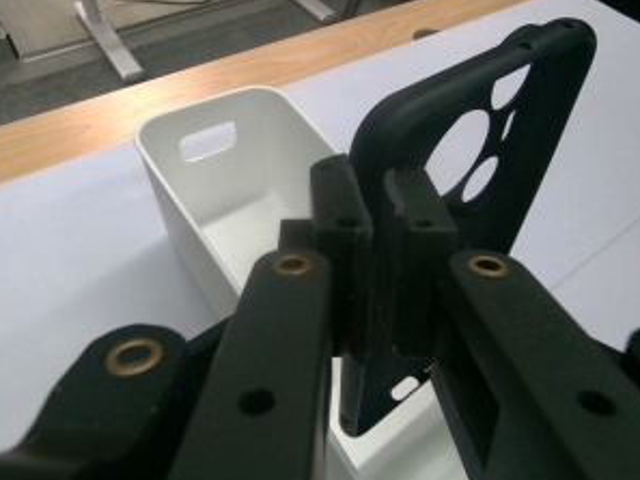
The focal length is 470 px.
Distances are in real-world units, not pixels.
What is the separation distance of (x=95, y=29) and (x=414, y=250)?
184.7cm

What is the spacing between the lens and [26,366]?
10.76 inches

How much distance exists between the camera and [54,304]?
11.75 inches

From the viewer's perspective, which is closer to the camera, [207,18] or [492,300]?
[492,300]

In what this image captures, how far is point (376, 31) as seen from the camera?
1.887ft

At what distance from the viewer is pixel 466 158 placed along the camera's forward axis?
1.360ft

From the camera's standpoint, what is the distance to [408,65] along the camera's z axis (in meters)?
0.49

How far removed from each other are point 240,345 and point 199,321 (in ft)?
0.82

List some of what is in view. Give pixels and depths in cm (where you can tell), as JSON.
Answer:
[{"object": "white bin", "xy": [231, 184], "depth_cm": 34.1}, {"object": "phone case", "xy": [503, 130]}]

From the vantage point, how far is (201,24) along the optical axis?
1.74 m

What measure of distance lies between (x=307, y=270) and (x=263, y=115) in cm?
25.2

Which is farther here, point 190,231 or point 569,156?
point 569,156

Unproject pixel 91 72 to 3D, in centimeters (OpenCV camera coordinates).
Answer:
(-73.1, -53.9, 150.6)

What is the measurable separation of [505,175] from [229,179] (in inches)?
8.55

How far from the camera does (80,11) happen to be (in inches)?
66.27

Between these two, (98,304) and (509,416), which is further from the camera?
(98,304)

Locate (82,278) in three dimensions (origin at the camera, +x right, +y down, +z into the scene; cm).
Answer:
(-15.6, 2.6, 31.2)

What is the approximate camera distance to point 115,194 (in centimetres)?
35.8
